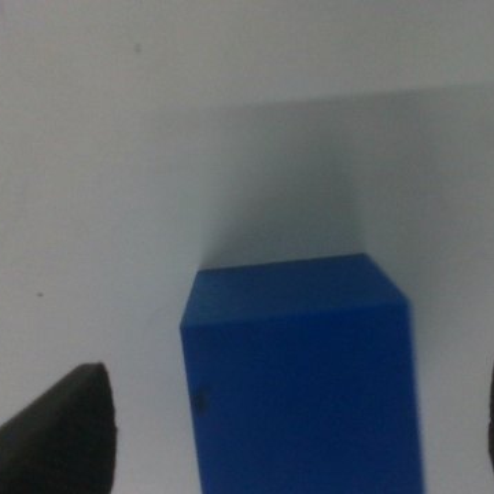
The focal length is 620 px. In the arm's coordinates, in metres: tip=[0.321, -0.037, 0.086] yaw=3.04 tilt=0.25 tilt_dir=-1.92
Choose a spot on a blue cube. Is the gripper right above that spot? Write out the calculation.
Blue cube: at (301, 371)
Where the gripper would land: (307, 379)
Offset right in the image ~ -0.001 m
Offset up in the image ~ 0.002 m
Image right, in the arm's axes = (cos(yaw), sin(yaw)) = (cos(3.04), sin(3.04)) = (-0.995, 0.101)
Image up, in the arm's axes = (-sin(yaw), cos(yaw)) = (-0.101, -0.995)
Move = offset right * image right + offset up * image up = -0.001 * (-0.995, 0.101) + 0.002 * (-0.101, -0.995) = (0.001, -0.002) m
New position = tip + move = (0.321, -0.037) + (0.001, -0.002) = (0.322, -0.039) m
Distance to move = sqrt(0.001**2 + (-0.002)**2) = 0.002 m
Lined up (within 0.02 m)? 0.002 < 0.02, so yes
